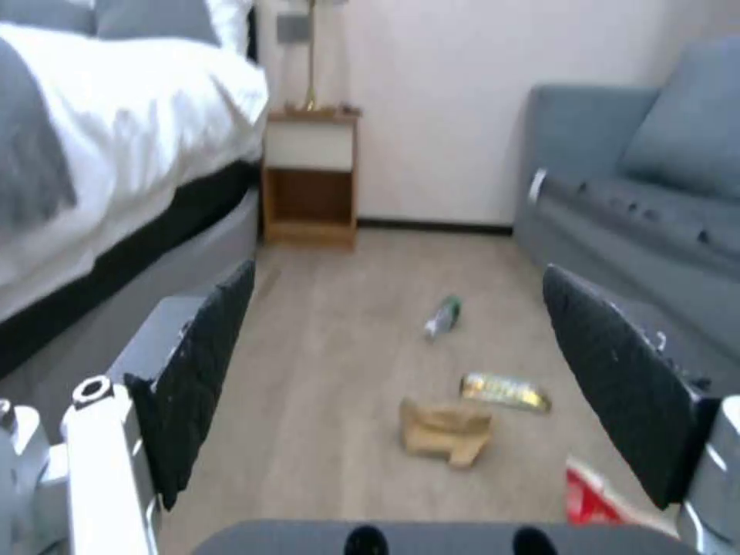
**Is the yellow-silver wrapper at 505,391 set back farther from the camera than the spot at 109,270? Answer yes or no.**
yes

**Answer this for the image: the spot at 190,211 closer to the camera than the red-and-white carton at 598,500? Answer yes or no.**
no

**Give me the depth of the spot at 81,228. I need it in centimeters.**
59.3 cm

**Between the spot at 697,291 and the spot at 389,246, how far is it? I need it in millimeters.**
1175 mm

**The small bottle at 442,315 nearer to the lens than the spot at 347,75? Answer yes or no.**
yes

